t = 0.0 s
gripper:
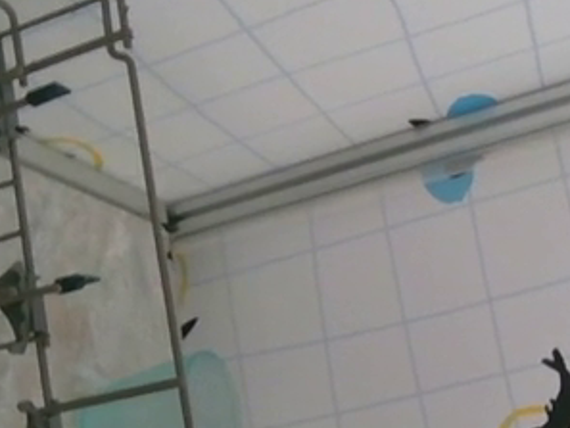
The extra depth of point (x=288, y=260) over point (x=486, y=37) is 18.0 centimetres.
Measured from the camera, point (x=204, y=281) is 79.3 centimetres away.
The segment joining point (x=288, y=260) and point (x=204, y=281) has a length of 9.6 centimetres.
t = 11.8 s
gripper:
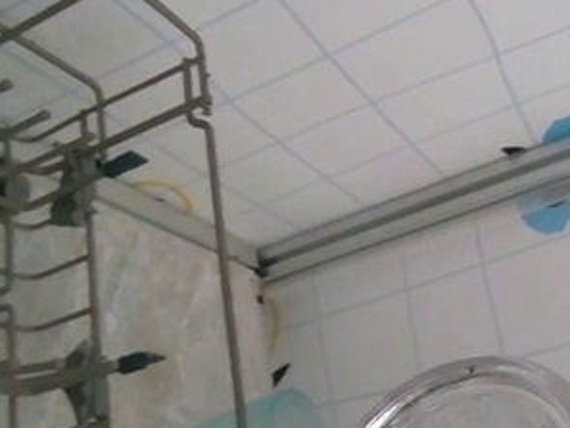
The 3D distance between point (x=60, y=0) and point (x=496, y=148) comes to 38.0 centimetres.
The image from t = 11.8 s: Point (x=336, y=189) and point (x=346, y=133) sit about 8.9 centimetres from each other.
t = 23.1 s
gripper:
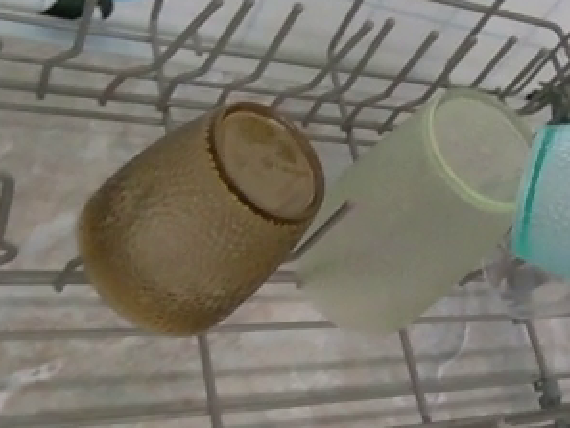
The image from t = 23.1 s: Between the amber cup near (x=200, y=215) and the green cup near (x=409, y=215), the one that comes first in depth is the amber cup.
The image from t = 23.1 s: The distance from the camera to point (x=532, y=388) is 44.8 centimetres.
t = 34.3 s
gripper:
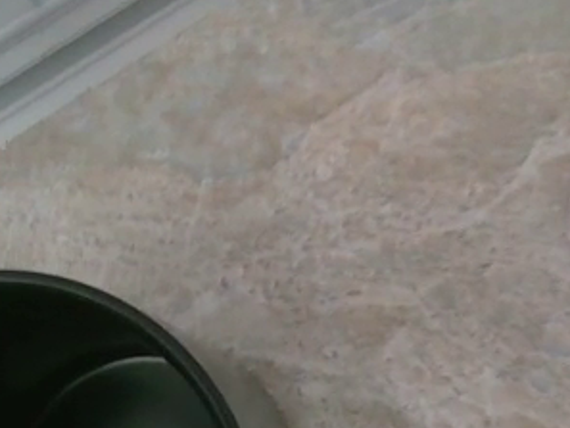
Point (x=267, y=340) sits 21.0 centimetres from the camera.
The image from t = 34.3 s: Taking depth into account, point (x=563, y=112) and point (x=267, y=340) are 11.0 centimetres apart.
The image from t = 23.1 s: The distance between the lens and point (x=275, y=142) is 27.8 centimetres.
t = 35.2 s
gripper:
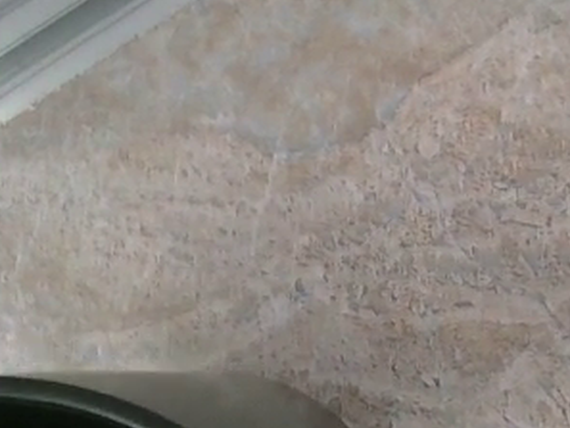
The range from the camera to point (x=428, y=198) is 16.8 centimetres.
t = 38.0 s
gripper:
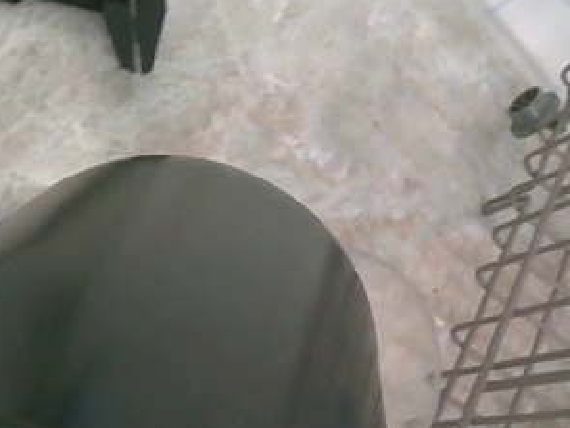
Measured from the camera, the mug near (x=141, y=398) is 6.9 centimetres away.
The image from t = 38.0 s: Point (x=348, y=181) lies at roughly 41.2 centimetres from the camera.
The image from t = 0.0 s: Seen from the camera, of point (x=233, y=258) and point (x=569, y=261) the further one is point (x=233, y=258).
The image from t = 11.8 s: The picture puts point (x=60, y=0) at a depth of 41.4 centimetres.
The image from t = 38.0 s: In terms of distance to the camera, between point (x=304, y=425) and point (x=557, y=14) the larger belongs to point (x=557, y=14).
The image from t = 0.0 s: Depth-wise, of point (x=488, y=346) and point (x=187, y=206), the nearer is point (x=488, y=346).
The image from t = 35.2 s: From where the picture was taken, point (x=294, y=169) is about 17.5 centimetres away.
